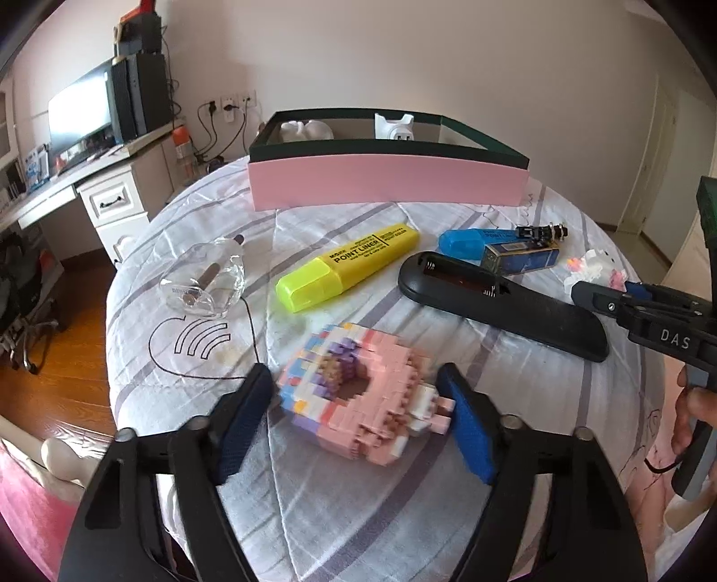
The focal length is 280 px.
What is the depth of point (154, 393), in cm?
10.3
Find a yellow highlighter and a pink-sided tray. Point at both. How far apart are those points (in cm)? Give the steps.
Yellow highlighter: at (345, 268), depth ≈ 15.1 cm
Pink-sided tray: at (385, 183), depth ≈ 22.8 cm
Gap in the image plane ≈ 8.9 cm
Depth gap = 22.8 - 15.1 = 7.7 cm
Distance = sqrt(gap in the image plane^2 + depth gap^2) = sqrt(8.9^2 + 7.7^2) = 11.8 cm
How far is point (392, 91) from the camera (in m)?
1.06
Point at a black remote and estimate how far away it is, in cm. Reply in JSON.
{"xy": [501, 305], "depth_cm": 13.5}
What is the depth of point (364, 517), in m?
0.07
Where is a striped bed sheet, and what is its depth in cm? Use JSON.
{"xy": [358, 514], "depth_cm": 7.5}
